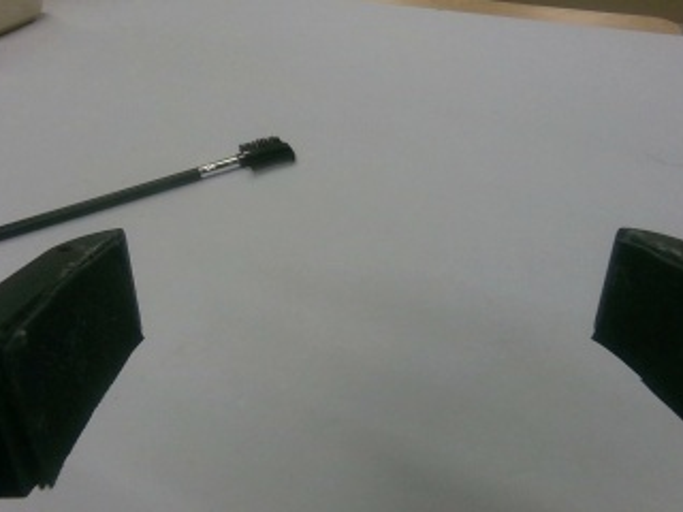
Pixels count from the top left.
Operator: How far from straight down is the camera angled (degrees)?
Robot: approx. 43 deg
